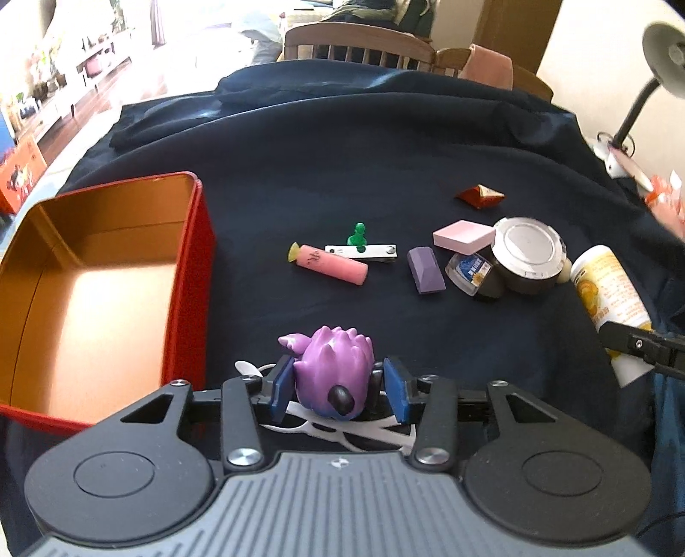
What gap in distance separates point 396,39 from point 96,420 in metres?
1.04

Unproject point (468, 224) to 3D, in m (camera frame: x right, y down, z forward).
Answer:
(0.117, -0.056, 0.272)

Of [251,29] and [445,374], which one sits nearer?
[445,374]

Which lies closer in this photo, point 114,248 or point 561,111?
point 114,248

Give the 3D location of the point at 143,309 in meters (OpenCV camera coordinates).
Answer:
(-0.148, 0.017, 0.211)

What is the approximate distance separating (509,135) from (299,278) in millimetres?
361

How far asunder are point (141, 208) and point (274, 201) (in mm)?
120

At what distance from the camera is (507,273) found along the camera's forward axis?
0.24 meters

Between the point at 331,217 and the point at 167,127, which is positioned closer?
the point at 331,217

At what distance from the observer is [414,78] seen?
362mm

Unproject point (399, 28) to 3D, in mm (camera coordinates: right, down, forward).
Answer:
(349, -1491, 1395)

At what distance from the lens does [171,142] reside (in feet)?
0.87

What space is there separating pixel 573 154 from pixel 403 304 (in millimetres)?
362

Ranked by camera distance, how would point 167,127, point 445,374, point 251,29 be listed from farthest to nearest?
1. point 251,29
2. point 167,127
3. point 445,374

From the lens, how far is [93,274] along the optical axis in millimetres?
220

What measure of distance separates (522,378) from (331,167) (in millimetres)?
261

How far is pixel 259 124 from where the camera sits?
288 mm

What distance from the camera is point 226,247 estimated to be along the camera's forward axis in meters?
0.25

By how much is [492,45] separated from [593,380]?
89.65 inches

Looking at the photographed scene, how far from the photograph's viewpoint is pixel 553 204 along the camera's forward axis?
0.33 m

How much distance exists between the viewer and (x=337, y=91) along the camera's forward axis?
1.159 ft

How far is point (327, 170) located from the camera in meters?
0.31

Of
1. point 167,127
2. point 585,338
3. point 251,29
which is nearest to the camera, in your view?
point 585,338
